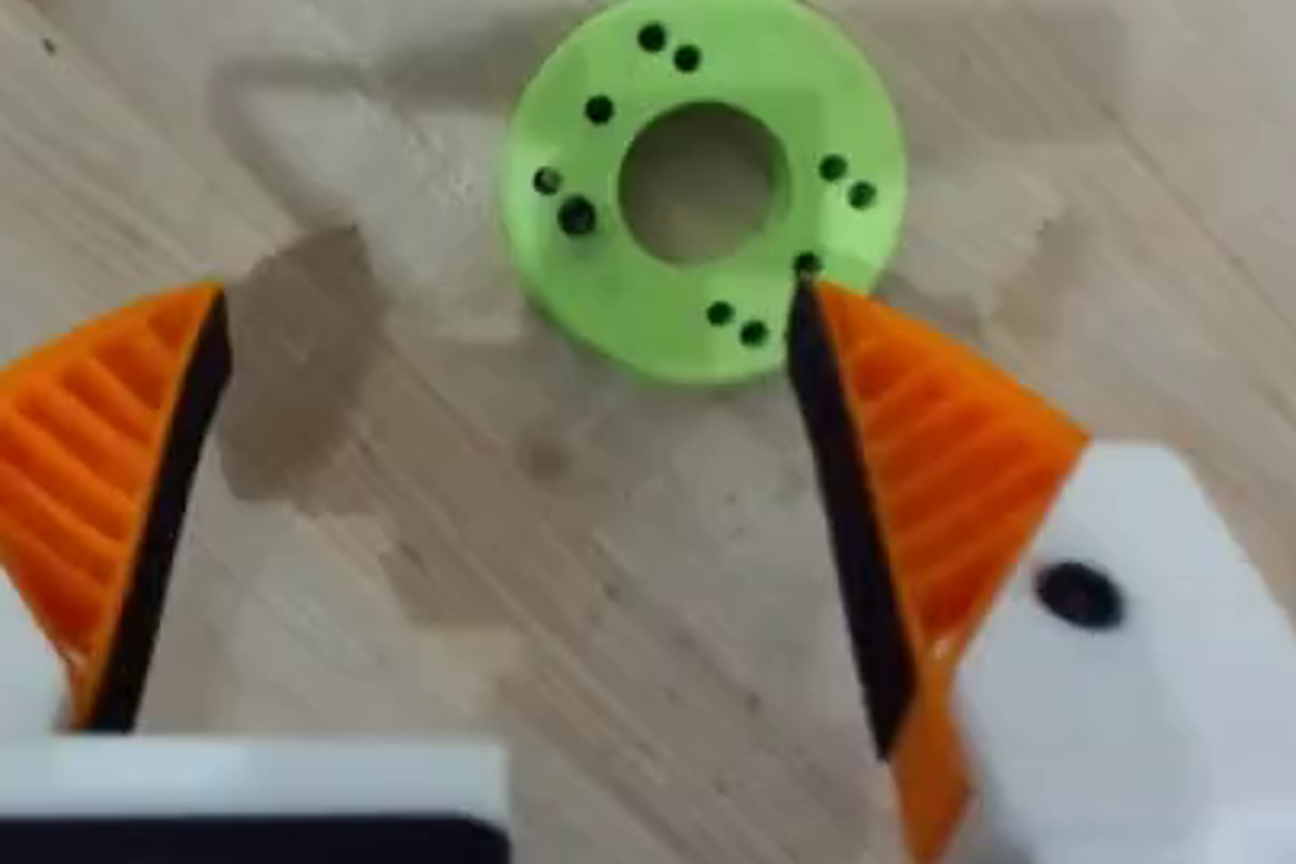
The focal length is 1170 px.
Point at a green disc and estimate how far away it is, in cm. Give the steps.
Position in the image: (731, 46)
Edge pixels: (542, 309), (854, 49)
Apparent span = sqrt((854 - 542)^2 + (309 - 49)^2) = 406 px
Physical span: about 9.0 cm
Distance = focal length * physical span / apparent span = 1170 * 9.0 / 406 = 25.9 cm
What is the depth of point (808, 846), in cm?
29.6
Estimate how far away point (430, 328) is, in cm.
28.5
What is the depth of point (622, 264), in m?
0.262
